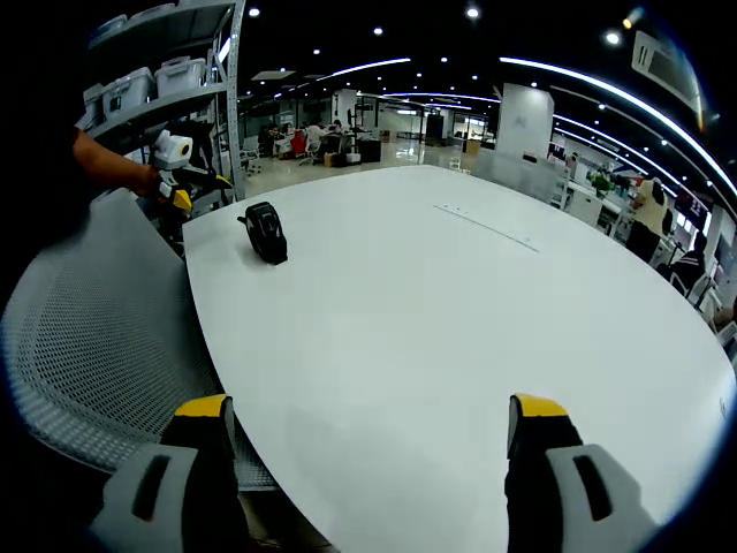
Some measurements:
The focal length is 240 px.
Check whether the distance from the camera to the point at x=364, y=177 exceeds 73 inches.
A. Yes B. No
B. No

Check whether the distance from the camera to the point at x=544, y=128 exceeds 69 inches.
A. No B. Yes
B. Yes

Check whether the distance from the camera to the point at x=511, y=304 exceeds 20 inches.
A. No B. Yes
A. No

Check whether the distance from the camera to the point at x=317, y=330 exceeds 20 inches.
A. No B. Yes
A. No

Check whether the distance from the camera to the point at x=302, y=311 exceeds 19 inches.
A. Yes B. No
B. No

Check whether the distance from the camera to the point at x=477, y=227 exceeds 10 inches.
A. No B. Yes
B. Yes

